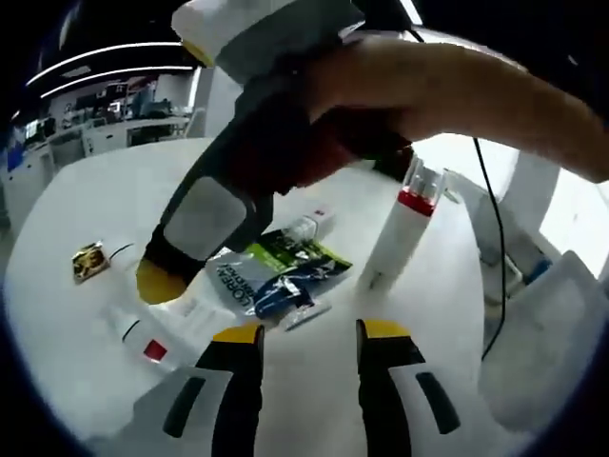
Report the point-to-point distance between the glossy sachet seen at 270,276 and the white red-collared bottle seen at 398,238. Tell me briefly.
Around 0.137 meters.

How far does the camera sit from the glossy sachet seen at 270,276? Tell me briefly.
Around 0.213 meters.

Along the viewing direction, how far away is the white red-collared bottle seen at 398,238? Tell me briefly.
0.176 meters from the camera.

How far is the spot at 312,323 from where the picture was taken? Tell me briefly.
0.181 meters from the camera.

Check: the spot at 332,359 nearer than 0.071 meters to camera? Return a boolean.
False

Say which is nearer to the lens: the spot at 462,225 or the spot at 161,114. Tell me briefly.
I'd say the spot at 462,225.

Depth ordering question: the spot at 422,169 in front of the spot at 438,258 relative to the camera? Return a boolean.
True

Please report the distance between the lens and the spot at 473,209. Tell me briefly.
About 1.144 meters.

